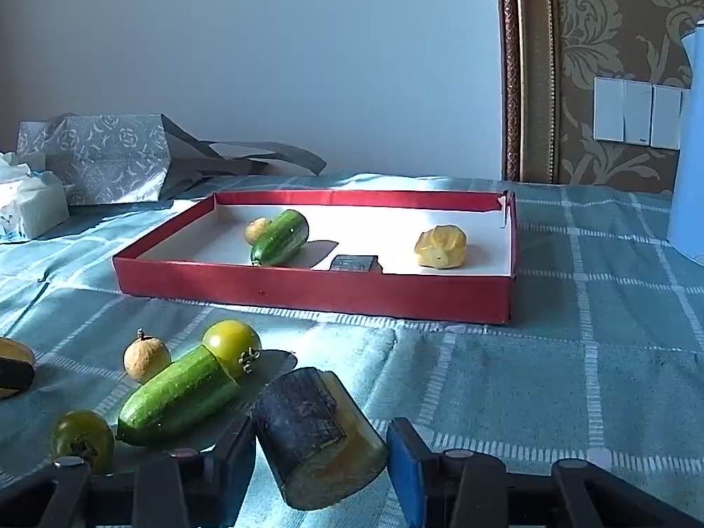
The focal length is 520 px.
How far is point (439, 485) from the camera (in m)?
0.093
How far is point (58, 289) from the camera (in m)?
0.447
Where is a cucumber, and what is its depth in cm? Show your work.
Location: (187, 391)
Endpoints: (154, 377), (189, 428)
Apparent size = √((189 - 154)² + (428 - 377)²) = 62 px
Actual size ≈ 3.1 cm
Depth = focal length · actual size / apparent size = 520 · 3.1 / 62 = 26.0 cm
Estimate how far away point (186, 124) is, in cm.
93.9
